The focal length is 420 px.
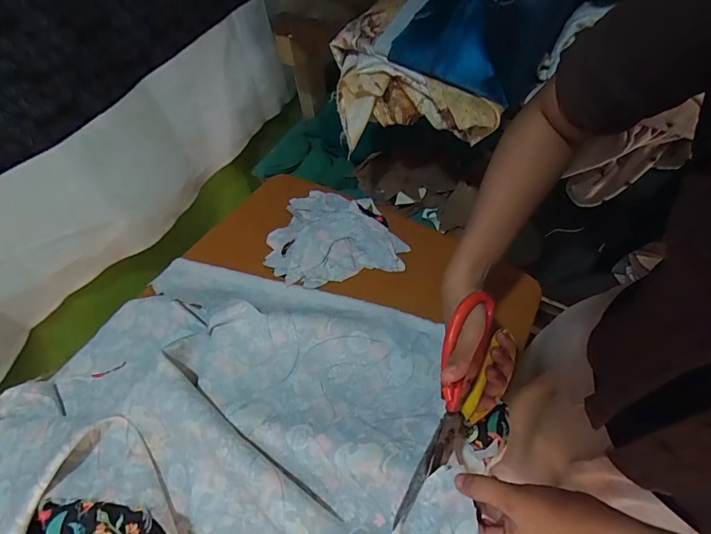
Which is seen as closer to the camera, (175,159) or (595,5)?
(595,5)

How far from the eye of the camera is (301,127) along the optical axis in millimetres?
918

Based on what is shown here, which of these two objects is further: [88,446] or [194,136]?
[194,136]

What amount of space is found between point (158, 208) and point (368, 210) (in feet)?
1.225

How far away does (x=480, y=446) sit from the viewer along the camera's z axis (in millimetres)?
452

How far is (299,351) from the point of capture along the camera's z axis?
1.654 ft

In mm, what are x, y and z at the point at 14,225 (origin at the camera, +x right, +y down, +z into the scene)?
(-469, -57, 580)

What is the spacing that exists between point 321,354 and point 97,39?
0.507 m

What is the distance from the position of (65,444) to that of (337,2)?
79.5 centimetres

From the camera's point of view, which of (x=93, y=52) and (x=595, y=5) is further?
(x=93, y=52)

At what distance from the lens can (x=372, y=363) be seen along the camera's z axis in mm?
494

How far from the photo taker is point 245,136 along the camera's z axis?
876mm

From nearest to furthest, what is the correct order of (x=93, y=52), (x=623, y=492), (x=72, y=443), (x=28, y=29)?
(x=623, y=492) → (x=72, y=443) → (x=28, y=29) → (x=93, y=52)

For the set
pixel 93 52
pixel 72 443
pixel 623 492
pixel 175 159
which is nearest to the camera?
pixel 623 492

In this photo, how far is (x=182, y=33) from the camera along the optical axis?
2.149ft

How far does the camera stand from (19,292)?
0.638m

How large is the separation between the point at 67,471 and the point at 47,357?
0.360 m

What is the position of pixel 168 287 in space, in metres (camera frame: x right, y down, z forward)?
(-0.260, 0.028, 0.585)

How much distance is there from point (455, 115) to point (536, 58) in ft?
0.342

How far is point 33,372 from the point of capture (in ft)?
2.299

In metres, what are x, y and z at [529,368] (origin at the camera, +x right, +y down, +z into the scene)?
(0.229, 0.133, 0.554)

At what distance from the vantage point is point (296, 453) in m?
0.413

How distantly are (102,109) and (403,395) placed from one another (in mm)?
556
